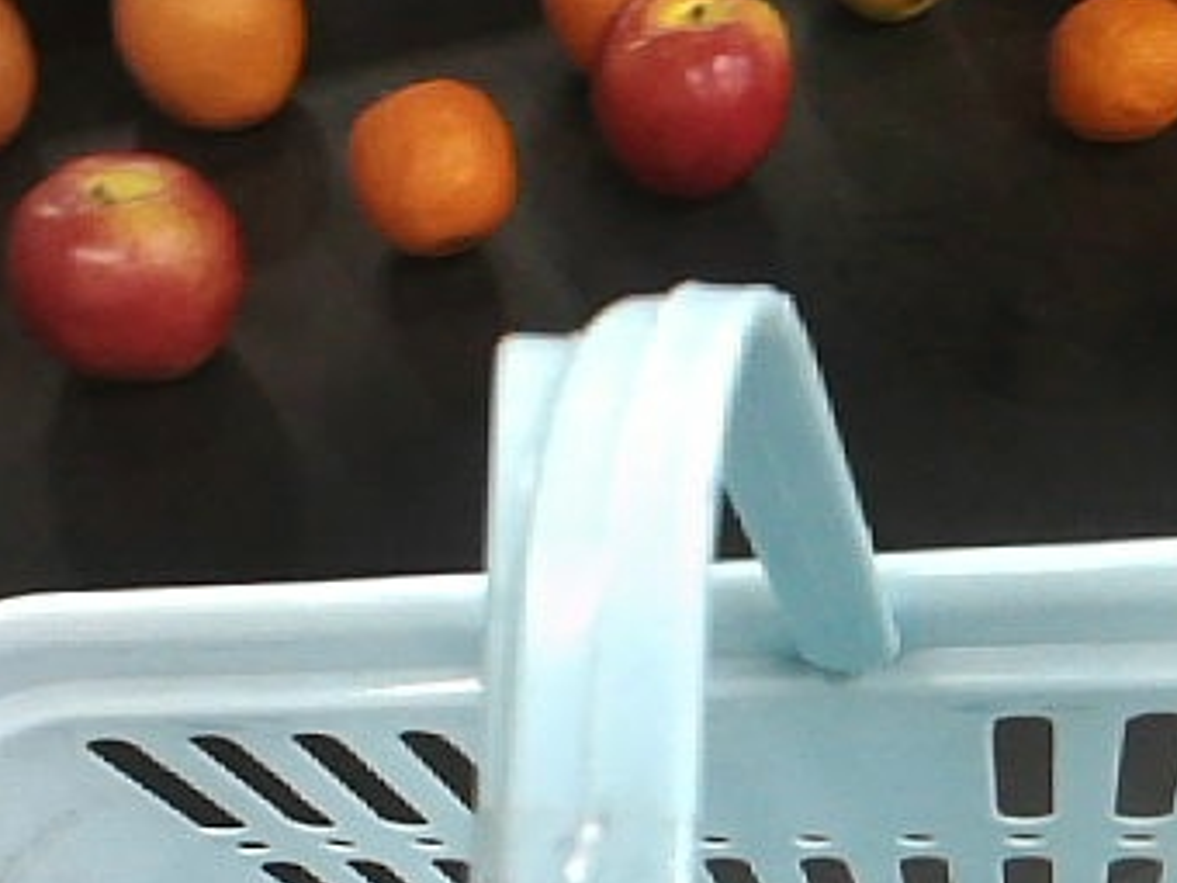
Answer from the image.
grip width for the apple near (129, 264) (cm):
9.1
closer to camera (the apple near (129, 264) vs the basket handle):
basket handle
